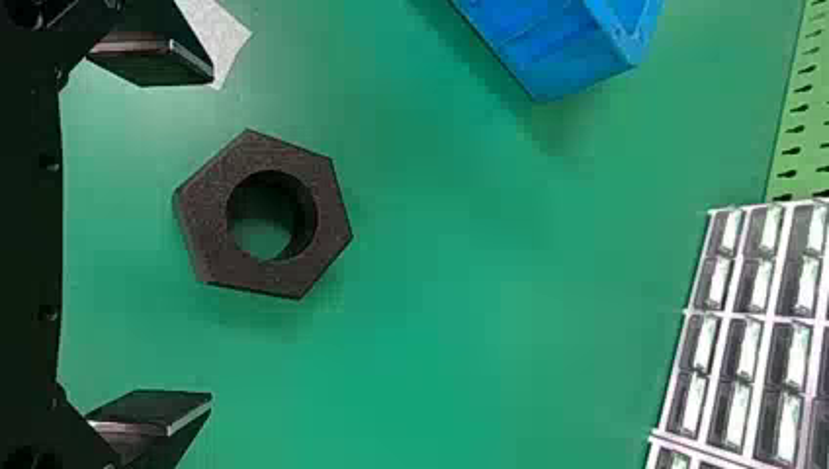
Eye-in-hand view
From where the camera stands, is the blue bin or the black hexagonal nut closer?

black hexagonal nut

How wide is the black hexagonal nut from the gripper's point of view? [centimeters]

9.4

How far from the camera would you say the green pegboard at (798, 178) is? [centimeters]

68.6

